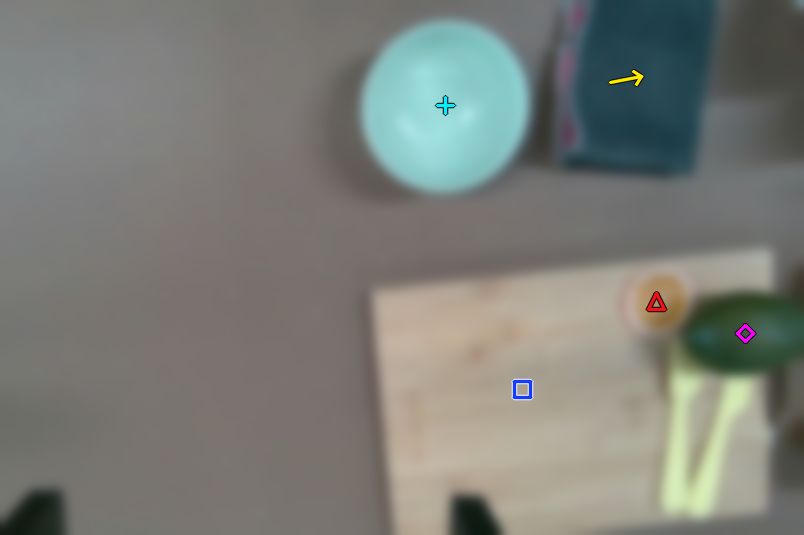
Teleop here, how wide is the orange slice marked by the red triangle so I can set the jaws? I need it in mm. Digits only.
57
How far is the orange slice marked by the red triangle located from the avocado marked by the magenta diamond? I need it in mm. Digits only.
68
